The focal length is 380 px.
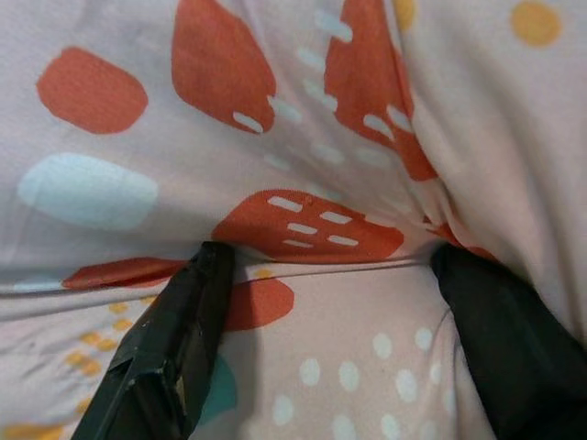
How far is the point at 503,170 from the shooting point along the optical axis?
0.214 ft

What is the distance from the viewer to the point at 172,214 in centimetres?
8.6

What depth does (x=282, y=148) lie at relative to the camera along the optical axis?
7.8cm

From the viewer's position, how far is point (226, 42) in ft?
0.219

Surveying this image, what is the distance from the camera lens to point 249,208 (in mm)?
90

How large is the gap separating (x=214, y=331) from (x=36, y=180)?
0.161 feet

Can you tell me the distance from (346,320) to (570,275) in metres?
0.052

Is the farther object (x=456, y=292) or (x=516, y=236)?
(x=456, y=292)

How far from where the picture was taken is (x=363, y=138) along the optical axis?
7.2cm

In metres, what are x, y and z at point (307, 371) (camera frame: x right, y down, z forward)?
(0.002, 0.038, 0.092)

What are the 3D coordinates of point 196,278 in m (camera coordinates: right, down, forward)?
(-0.023, 0.014, 0.085)

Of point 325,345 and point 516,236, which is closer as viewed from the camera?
point 516,236

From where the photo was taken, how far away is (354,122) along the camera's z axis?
7.0 centimetres

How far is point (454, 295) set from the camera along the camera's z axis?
0.307 feet

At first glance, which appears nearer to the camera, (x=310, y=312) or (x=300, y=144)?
(x=300, y=144)

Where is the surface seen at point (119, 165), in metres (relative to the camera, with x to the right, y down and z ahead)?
(-0.037, -0.011, 0.078)

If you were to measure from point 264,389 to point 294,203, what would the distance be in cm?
4.5

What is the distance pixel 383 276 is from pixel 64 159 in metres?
0.083

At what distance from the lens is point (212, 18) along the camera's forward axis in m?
0.065

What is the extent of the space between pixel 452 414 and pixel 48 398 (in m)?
0.093

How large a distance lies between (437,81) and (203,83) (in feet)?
0.135
